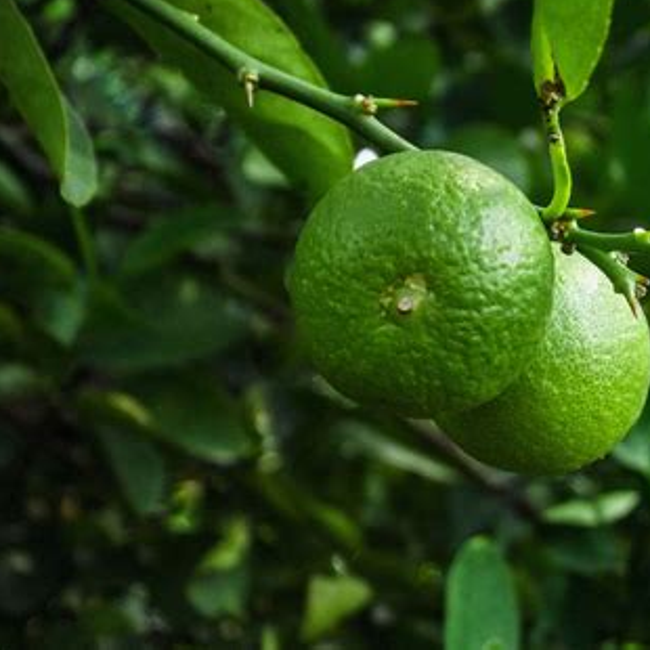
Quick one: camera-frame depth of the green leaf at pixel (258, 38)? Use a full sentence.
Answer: The estimated depth of the green leaf at pixel (258, 38) from the camera is 46.1 cm.
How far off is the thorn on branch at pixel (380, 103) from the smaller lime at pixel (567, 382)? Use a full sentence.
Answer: The estimated distance from the thorn on branch at pixel (380, 103) to the smaller lime at pixel (567, 382) is 6.8 cm.
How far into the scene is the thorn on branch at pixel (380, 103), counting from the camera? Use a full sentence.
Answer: Measured from the camera, the thorn on branch at pixel (380, 103) is 43.0 cm away.
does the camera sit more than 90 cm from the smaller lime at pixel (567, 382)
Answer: no
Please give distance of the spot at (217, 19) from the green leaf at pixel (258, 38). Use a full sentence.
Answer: The distance from the spot at (217, 19) to the green leaf at pixel (258, 38) is 1.1 cm.
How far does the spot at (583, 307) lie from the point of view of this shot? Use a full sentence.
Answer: The scene depth at the spot at (583, 307) is 42.3 cm.
